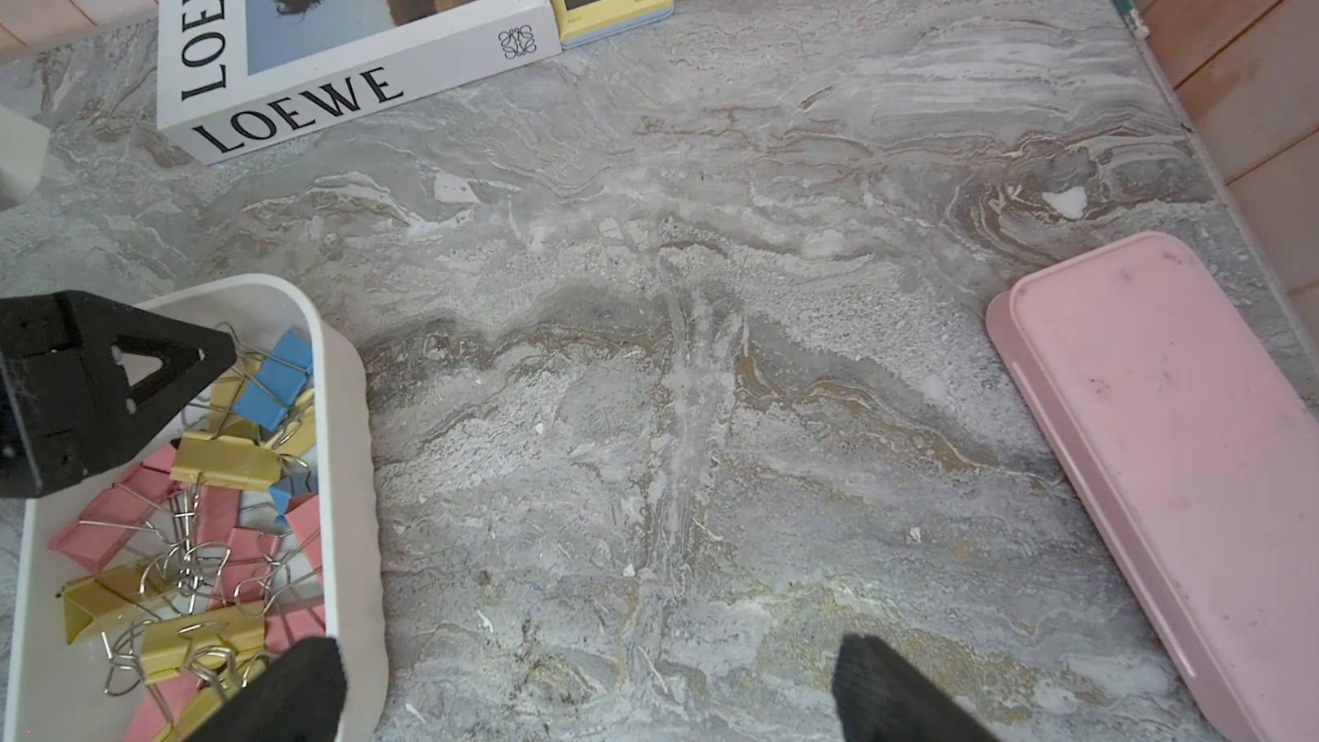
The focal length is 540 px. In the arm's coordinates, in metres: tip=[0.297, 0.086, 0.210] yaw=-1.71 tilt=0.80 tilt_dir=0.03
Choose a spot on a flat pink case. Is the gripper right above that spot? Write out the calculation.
Flat pink case: pixel (1192, 508)
Going straight down, the gripper lands at: (658, 588)
Error right in the image ≈ 0.231 m
Error up in the image ≈ 0.035 m
Image right, in the arm's axes = (cos(yaw), sin(yaw)) = (cos(-1.71), sin(-1.71)) = (-0.139, -0.990)
Image up, in the arm's axes = (-sin(yaw), cos(yaw)) = (0.990, -0.139)
Move = error right × image right + error up × image up = 0.231 × (-0.139, -0.990) + 0.035 × (0.990, -0.139) = (0.003, -0.234) m
New position = tip + move = (0.297, 0.086) + (0.003, -0.234) = (0.300, -0.148) m
Length of the move = √(0.003² + (-0.234)²) = 0.234 m
Lined up (within 0.02 m)? 0.234 ≥ 0.02, so no
